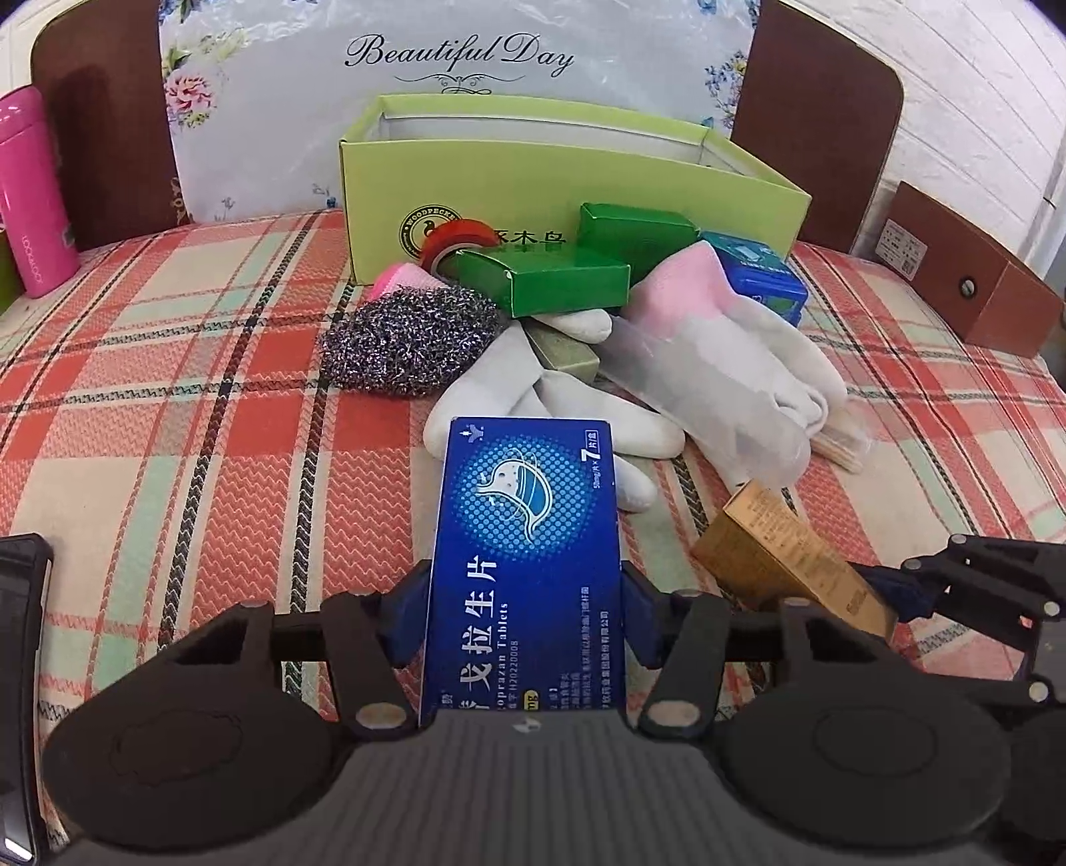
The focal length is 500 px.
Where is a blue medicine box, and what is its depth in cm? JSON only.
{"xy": [524, 627], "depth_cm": 12.3}
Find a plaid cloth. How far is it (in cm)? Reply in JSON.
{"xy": [186, 464], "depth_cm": 17.2}
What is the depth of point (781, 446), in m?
0.18
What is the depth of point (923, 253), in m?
0.38
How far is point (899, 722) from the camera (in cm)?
4.6
